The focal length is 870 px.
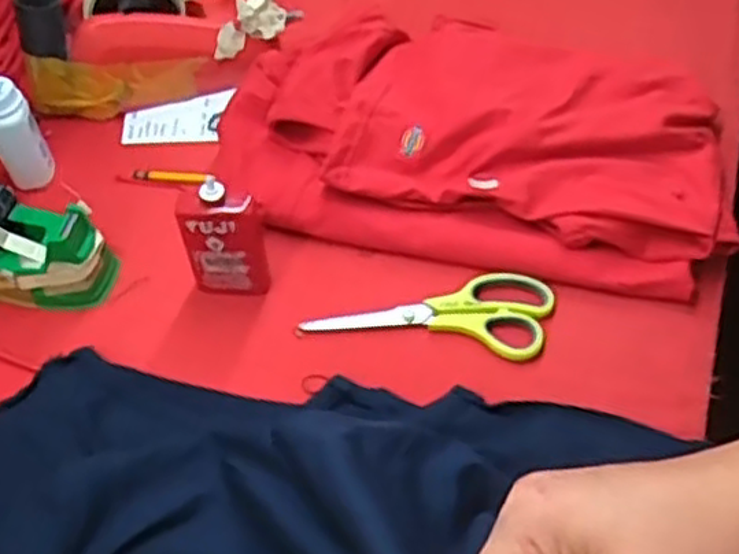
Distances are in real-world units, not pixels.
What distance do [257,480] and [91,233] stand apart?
0.821ft

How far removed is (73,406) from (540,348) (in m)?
0.338

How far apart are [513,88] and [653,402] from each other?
0.952 ft

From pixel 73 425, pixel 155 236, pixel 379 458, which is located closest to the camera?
pixel 379 458

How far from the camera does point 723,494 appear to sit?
0.324 metres

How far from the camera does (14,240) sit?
65.0cm

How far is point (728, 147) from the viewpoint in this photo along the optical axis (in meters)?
0.763

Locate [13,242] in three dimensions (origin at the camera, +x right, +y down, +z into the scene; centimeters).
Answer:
(-27.2, -2.7, 65.0)

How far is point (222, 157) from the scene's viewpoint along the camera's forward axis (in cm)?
73.8

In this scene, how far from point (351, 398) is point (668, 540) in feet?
1.022

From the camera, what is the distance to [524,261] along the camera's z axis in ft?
2.235

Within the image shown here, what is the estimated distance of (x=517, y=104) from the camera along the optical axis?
2.416ft

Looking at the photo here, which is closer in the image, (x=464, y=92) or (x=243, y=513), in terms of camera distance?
(x=243, y=513)

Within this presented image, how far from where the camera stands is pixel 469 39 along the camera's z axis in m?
0.785

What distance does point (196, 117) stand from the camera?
0.805 m

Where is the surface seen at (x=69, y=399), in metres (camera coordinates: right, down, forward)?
(-0.214, 0.087, 0.608)

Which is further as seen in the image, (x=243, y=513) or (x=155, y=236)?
(x=155, y=236)

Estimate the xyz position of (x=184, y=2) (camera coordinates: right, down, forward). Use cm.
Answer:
(-16.7, -24.8, 77.6)

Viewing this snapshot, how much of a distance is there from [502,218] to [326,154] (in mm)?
152

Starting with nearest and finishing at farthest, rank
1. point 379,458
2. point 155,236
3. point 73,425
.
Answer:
point 379,458, point 73,425, point 155,236

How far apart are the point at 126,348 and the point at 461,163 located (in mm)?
310

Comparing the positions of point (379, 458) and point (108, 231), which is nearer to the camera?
point (379, 458)

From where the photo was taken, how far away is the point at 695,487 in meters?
0.327
